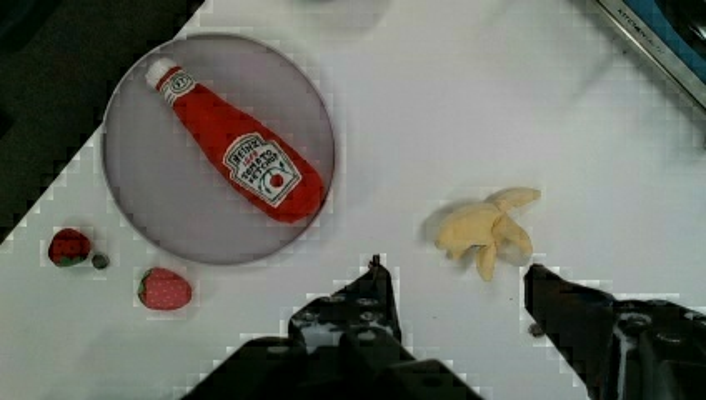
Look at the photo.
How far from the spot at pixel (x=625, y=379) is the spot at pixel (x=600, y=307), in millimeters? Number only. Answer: 19
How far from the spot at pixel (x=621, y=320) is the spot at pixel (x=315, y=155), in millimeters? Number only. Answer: 424
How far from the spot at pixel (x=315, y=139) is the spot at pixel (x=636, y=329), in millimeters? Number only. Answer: 433
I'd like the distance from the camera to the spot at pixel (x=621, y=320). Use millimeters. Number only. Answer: 124
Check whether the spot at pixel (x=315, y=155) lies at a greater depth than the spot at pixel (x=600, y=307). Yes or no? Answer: yes
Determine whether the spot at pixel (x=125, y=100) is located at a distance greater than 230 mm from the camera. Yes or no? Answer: yes
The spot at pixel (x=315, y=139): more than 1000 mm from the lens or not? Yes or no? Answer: no
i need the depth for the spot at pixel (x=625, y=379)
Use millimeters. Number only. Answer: 119
